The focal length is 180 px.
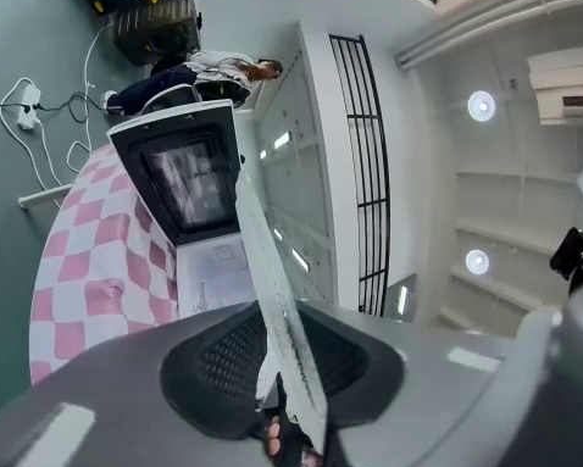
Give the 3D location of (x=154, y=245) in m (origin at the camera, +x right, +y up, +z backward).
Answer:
(-0.324, -0.035, -0.371)

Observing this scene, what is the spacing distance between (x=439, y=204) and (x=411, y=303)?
6.917 feet

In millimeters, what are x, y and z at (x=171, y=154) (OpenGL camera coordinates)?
(-241, 157, -303)

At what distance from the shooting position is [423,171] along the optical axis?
2.92 metres

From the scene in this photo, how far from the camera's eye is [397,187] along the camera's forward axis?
2.89 meters

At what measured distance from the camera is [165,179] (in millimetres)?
339

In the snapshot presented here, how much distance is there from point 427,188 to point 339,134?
2.08 meters

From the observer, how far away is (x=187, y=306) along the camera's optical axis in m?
0.41

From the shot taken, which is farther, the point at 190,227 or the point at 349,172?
the point at 349,172

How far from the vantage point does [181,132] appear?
274 millimetres

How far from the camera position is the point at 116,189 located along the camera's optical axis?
319 millimetres

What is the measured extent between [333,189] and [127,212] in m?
2.54

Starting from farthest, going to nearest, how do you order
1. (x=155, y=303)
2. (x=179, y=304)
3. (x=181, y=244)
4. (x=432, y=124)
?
(x=432, y=124) > (x=181, y=244) > (x=179, y=304) > (x=155, y=303)

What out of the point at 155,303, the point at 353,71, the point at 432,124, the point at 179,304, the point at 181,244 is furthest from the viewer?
the point at 432,124

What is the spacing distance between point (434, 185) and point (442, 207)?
45.0cm

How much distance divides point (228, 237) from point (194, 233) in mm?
101

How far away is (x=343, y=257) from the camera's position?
9.448 ft

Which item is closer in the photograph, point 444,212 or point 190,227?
point 190,227

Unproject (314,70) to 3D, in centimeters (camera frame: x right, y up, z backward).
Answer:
(36.3, 230.7, -202.1)

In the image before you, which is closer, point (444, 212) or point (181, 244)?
point (181, 244)

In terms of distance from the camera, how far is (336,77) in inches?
83.48

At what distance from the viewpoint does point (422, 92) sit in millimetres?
2543

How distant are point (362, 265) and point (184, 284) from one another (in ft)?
10.40
